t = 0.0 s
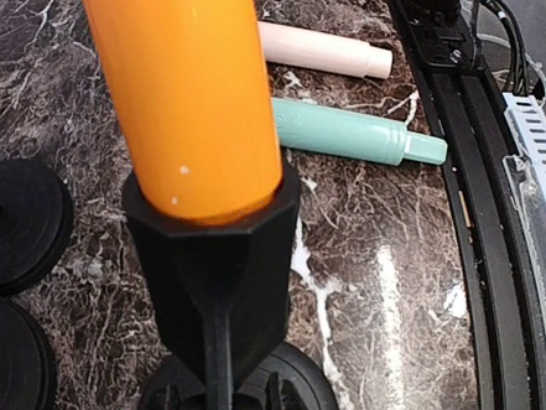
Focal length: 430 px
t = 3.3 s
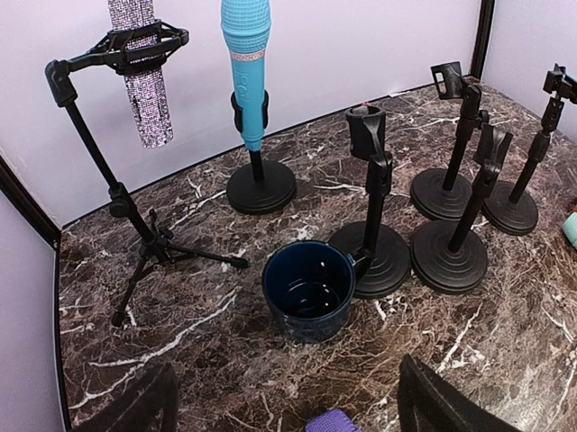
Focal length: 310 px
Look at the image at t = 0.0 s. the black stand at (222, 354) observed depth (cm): 7.9
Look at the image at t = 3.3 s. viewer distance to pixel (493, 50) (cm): 67.0
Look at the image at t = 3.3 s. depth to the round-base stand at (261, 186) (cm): 47.5
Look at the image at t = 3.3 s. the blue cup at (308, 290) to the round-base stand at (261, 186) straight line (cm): 19.3
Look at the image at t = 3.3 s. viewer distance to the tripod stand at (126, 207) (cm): 29.8
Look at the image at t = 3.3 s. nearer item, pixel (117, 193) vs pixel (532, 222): pixel (117, 193)
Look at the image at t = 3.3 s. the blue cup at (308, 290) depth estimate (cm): 34.7
